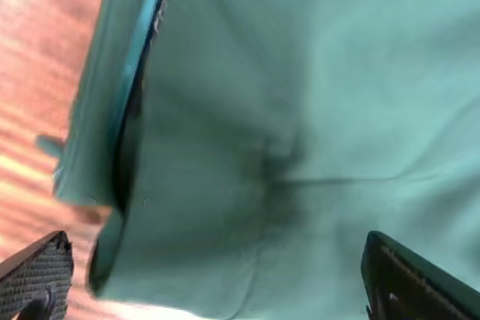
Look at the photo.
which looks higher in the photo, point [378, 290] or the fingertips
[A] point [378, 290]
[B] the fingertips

B

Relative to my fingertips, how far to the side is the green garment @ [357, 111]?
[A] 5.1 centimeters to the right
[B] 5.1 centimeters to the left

A

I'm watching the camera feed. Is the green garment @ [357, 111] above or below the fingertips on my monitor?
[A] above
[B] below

A

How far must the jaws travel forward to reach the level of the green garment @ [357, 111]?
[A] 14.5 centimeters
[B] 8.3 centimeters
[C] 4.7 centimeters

C

